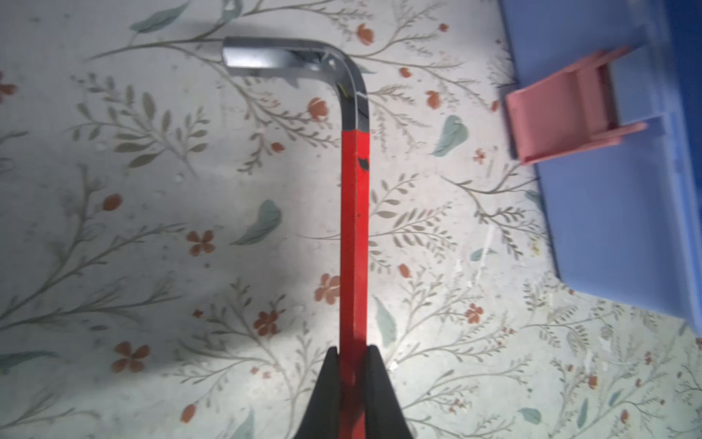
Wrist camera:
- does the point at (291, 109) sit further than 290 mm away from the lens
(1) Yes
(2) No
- 2
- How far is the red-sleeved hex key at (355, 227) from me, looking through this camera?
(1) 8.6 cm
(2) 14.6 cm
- 1
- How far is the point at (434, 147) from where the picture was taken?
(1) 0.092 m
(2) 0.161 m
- 2
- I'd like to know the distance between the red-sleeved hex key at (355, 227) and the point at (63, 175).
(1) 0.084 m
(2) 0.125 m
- 2
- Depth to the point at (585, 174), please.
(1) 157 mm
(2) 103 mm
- 1
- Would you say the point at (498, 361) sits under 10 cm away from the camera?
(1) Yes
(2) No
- 2
